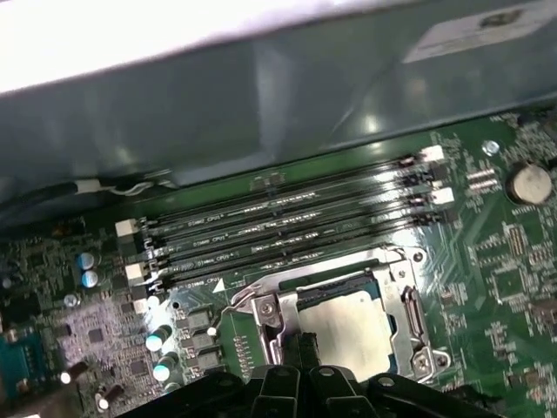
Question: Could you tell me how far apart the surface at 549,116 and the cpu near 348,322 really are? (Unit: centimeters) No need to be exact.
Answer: Straight line: 15 cm.

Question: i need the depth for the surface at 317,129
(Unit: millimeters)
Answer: The surface at 317,129 sits about 125 mm away.

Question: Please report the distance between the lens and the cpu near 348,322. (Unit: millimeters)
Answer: The cpu near 348,322 sits about 172 mm away.

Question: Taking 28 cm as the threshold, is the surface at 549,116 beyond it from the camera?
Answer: No

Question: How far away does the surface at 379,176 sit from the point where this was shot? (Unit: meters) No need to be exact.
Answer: Close to 0.18 m.

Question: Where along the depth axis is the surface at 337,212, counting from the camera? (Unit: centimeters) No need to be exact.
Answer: About 18 cm.

